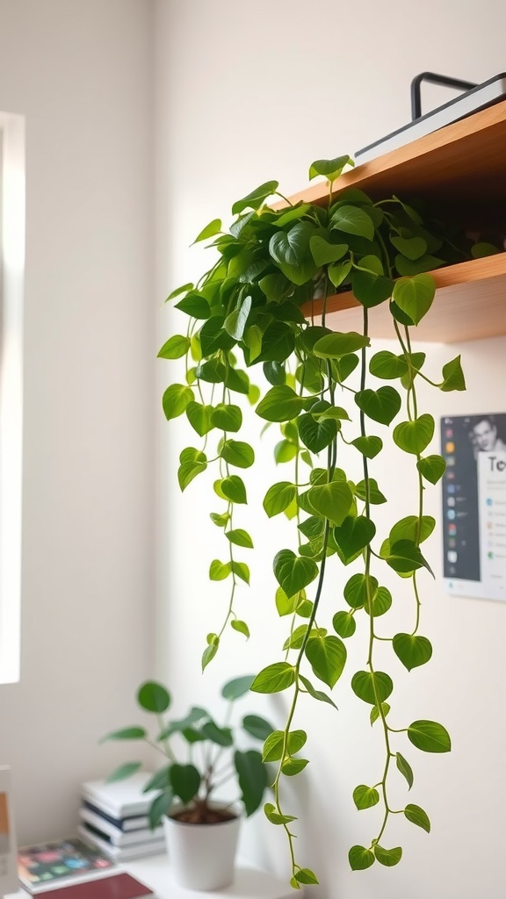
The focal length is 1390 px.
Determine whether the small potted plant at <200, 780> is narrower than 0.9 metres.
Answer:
yes
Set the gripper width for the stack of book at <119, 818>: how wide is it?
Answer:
0.2 metres
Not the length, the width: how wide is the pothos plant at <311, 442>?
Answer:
0.4 metres
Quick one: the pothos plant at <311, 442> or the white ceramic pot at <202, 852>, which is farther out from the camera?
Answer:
the white ceramic pot
